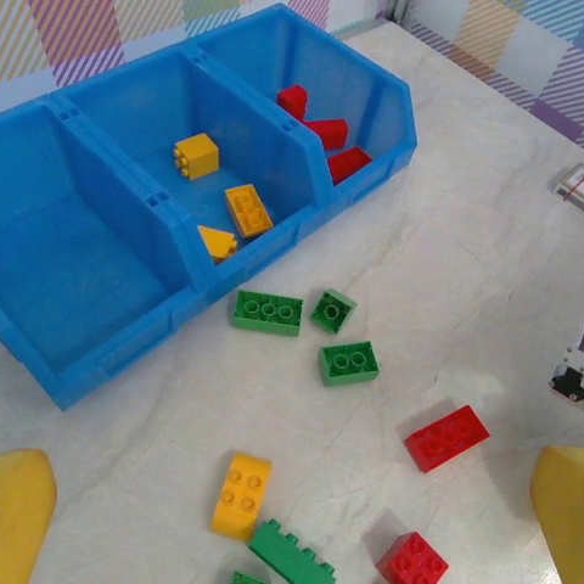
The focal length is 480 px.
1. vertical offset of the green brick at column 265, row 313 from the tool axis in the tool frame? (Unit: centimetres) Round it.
For the arm to point straight at the green brick at column 265, row 313, its up/down shift in the gripper frame is 15 cm down.
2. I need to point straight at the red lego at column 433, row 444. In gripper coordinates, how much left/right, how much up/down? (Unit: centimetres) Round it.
Aligning the claw with the red lego at column 433, row 444 in the gripper's own frame takes 12 cm right and 21 cm down.
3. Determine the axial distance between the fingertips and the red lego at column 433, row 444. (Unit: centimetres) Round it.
Estimated 23 cm.
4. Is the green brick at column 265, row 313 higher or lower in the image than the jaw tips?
The green brick at column 265, row 313 is higher in the image.
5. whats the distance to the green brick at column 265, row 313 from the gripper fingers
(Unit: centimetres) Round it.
Around 37 cm to the green brick at column 265, row 313.
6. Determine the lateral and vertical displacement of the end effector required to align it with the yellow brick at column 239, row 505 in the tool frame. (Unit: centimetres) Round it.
The offset is 4 cm left and 23 cm down.
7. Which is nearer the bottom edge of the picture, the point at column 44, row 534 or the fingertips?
The point at column 44, row 534 is closer to the bottom edge than the fingertips.
